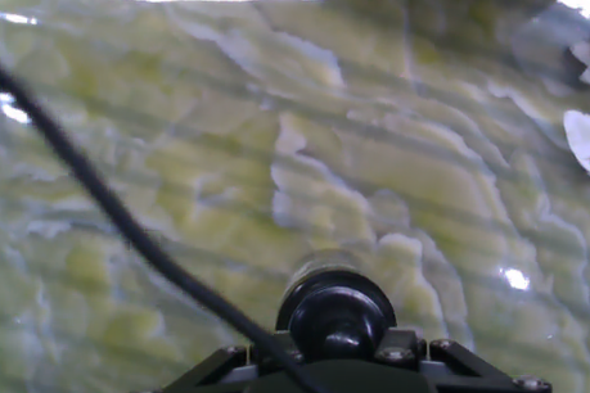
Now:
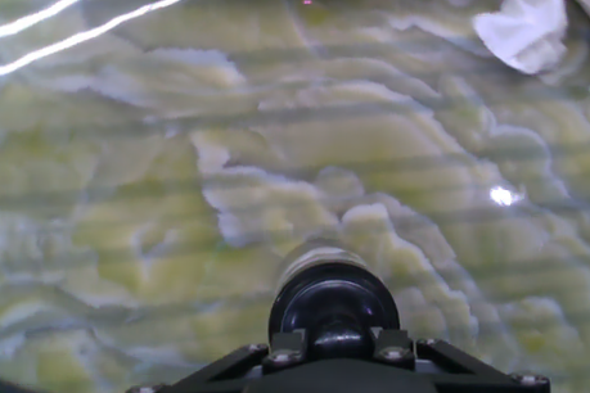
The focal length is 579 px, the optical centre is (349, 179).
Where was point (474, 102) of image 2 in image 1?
[537, 184]
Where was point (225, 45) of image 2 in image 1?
[340, 51]
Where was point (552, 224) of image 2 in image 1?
[564, 321]
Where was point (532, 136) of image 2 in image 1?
[576, 235]
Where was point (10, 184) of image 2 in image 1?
[115, 94]
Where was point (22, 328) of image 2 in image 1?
[71, 217]
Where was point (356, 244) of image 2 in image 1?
[383, 268]
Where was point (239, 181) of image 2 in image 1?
[305, 170]
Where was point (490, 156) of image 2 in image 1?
[532, 237]
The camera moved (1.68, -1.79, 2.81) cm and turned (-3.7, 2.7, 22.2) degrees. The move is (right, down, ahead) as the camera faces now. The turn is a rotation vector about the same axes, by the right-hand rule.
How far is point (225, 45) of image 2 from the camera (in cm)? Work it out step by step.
Match in image 1: (340, 51)
Lens distortion: small
With the camera's turn undone = (340, 51) rotated by (3.7, -2.7, -22.2) degrees = (257, 30)
Disparity in x = 257 − 225 = 32 px
Pixels from centre = 257 − 349 = -92 px
Depth = (focal length × move right − pixels from centre × move ahead) ÷ disparity = (579 × 1.68 − (-92) × 2.81) ÷ 32 = (972.72 − (-258.52)) ÷ 32 = 1231.24 ÷ 32 = 38.5 cm
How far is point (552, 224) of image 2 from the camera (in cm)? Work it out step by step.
Match in image 1: (564, 321)
Lens distortion: small
With the camera's turn undone = (564, 321) rotated by (3.7, -2.7, -22.2) degrees = (562, 197)
Disparity in y = 197 − 224 = -27 px
Pixels from centre = 197 − 179 = 18 px
Depth = (focal length × move down − pixels from centre × move ahead) ÷ disparity = (579 × (-1.79) − 18 × 2.81) ÷ (-27) = (-1036.41 − 50.58) ÷ (-27) = -1086.99 ÷ (-27) = 40.3 cm
